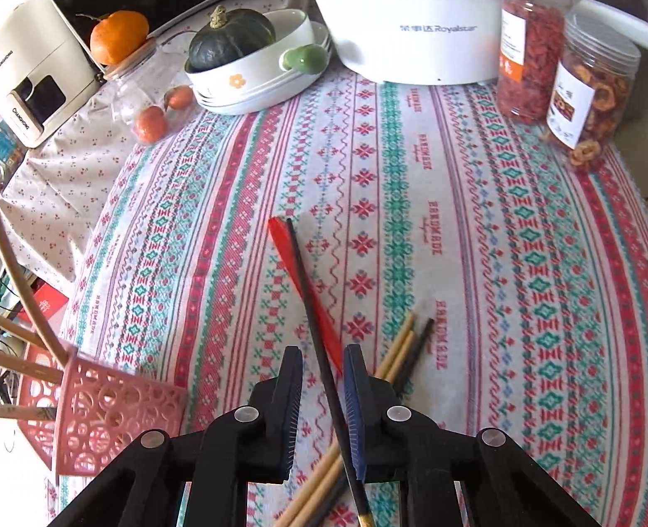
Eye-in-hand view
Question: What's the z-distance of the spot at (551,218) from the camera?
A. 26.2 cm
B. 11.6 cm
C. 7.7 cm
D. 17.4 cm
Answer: D

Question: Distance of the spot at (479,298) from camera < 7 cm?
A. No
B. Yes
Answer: A

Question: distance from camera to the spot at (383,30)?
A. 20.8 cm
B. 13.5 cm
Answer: A

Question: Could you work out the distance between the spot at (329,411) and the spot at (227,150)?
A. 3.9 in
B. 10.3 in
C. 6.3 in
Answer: B

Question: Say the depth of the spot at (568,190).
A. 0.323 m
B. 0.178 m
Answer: B

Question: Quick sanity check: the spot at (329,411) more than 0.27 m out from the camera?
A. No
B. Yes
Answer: A

